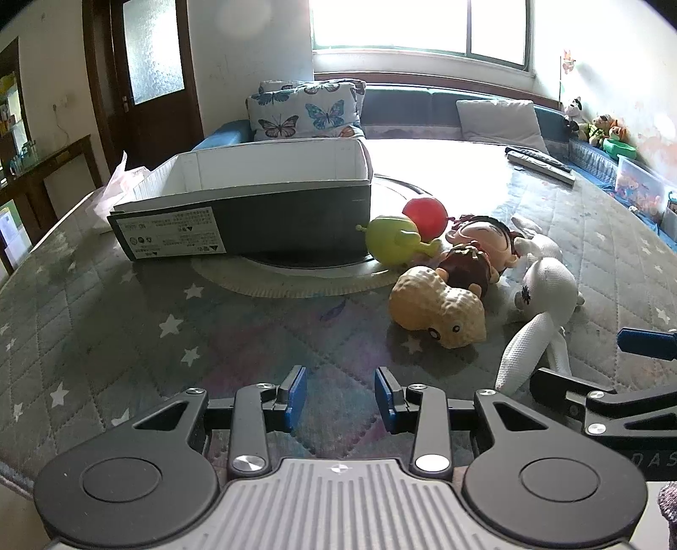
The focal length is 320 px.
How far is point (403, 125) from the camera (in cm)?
168.5
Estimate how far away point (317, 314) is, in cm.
23.4
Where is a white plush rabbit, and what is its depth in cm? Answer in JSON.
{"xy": [542, 296], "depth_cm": 20.1}
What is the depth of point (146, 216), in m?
0.24
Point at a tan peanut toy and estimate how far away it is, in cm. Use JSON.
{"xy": [438, 307], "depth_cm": 20.0}
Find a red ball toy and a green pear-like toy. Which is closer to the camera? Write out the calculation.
Red ball toy: at (425, 216), depth ~ 29.4 cm
Green pear-like toy: at (392, 241), depth ~ 26.3 cm
Depths: 26.3 < 29.4
Answer: green pear-like toy
